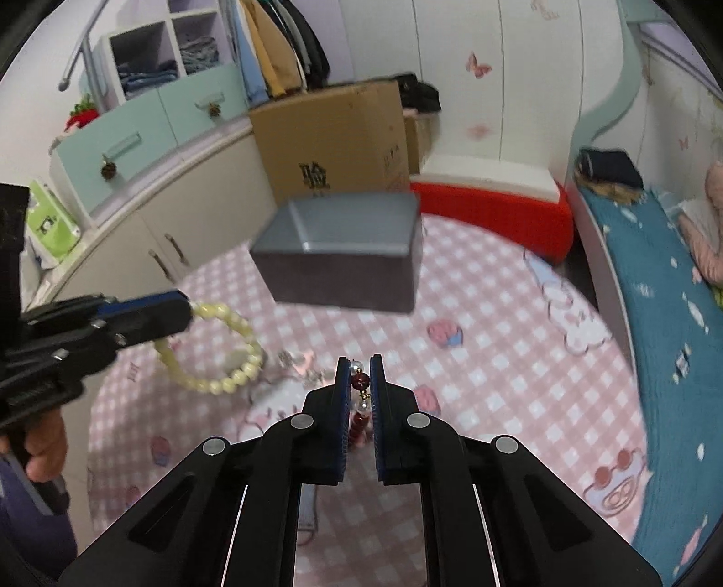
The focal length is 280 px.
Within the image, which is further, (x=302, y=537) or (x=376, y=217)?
(x=376, y=217)

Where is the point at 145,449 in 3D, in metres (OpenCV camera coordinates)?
(-0.205, 0.148, 0.178)

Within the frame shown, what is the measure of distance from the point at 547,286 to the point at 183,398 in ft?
1.222

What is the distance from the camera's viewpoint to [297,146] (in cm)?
82.8

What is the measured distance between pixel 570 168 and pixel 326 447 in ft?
5.251

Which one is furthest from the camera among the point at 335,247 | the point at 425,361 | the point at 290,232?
the point at 335,247

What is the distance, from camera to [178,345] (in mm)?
264

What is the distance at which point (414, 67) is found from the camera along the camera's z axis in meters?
1.038

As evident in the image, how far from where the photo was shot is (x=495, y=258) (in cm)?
27.8

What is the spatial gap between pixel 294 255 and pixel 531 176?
130.4cm

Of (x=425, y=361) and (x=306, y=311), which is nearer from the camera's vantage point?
(x=425, y=361)

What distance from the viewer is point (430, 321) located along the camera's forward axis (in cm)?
23.8

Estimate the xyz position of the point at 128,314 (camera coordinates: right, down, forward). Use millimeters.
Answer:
(-106, 9, 96)

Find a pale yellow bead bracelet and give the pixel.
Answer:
(226,356)

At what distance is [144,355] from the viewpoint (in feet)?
0.854

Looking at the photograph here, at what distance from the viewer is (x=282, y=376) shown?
223 millimetres

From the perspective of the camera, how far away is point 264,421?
19.5cm

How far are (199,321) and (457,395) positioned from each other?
275 millimetres
